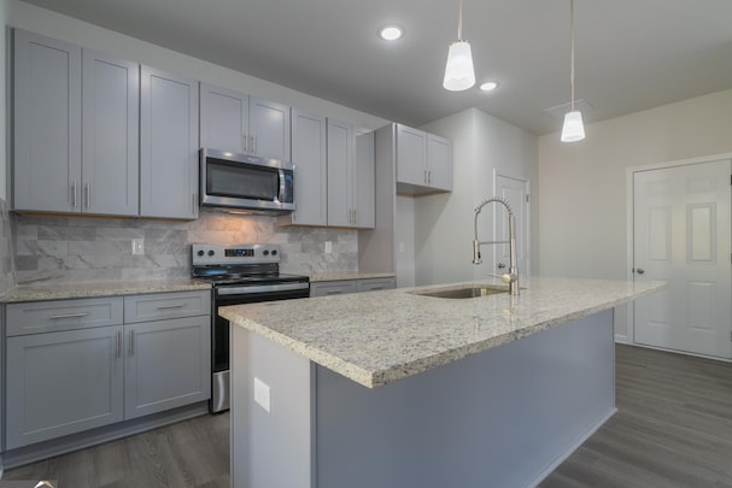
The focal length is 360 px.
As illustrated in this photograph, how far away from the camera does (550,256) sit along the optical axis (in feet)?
15.7

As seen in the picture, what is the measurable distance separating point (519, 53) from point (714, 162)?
2468 millimetres

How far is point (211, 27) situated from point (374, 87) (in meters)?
1.49

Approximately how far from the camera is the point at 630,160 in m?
4.13

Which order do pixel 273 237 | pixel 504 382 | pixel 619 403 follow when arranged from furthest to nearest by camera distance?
1. pixel 273 237
2. pixel 619 403
3. pixel 504 382

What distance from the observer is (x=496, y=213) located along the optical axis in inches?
165

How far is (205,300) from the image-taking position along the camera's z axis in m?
2.44

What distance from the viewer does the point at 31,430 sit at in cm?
187

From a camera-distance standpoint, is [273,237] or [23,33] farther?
[273,237]

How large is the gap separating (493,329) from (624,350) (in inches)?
158

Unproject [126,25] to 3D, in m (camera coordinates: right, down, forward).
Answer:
(-1.68, -1.53, 2.55)

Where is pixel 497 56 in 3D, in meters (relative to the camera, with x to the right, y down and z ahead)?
(1.06, -1.52, 2.93)

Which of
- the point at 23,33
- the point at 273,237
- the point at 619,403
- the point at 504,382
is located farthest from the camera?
the point at 273,237

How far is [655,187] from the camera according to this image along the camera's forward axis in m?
3.98

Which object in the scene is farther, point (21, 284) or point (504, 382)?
point (21, 284)

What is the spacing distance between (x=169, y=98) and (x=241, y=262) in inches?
52.9

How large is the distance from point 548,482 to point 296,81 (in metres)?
3.49

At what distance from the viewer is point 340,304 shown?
1.51 metres

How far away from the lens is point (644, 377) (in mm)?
3131

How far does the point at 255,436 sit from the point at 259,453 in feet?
0.20

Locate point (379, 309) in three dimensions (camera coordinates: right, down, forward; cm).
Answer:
(5, 25, 140)

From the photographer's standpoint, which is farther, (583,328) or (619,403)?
(619,403)

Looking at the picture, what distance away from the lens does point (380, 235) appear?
378 cm
